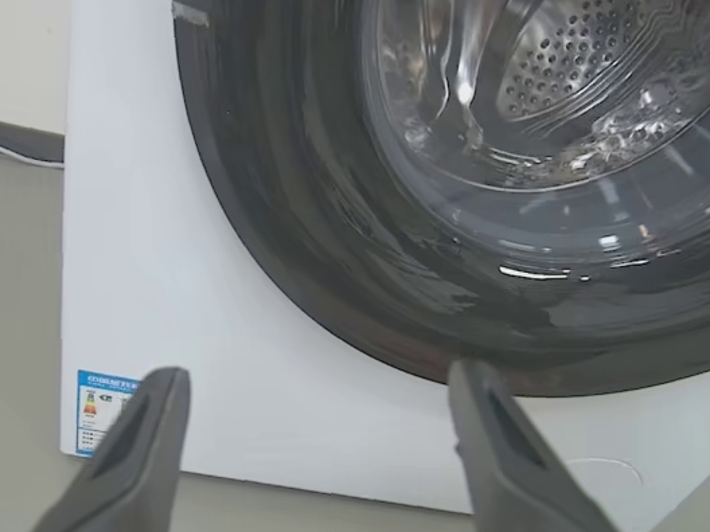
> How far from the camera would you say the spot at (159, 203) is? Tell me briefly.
The spot at (159, 203) appears at a camera distance of 16.6 inches.
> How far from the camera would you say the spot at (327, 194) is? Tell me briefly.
The spot at (327, 194) appears at a camera distance of 16.0 inches.
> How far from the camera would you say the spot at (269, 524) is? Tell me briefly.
The spot at (269, 524) appears at a camera distance of 22.5 inches.
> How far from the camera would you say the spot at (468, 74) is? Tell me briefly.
The spot at (468, 74) appears at a camera distance of 16.1 inches.
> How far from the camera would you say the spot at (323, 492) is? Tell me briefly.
The spot at (323, 492) appears at a camera distance of 24.5 inches.
